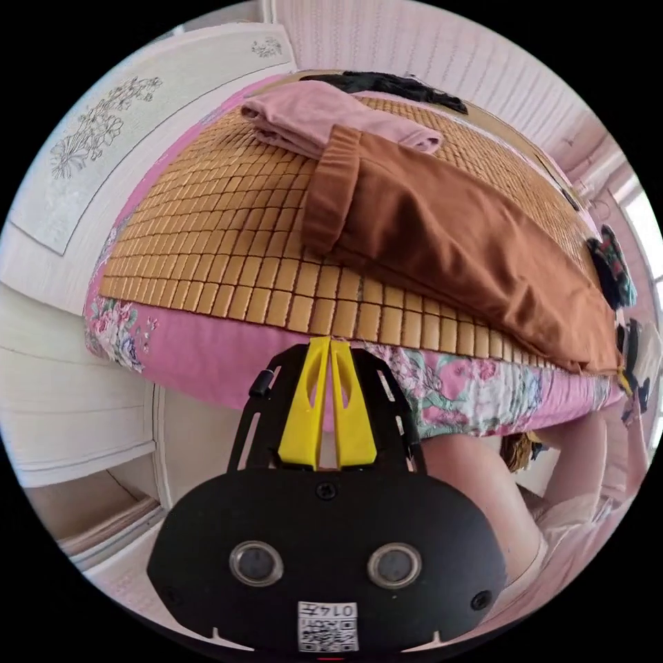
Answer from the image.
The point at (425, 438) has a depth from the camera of 207 mm.
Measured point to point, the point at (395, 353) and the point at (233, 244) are 248 mm apart.
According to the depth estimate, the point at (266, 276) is 214 mm from the camera.
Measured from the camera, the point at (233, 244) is 223 mm away.
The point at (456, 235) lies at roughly 216 mm from the camera.
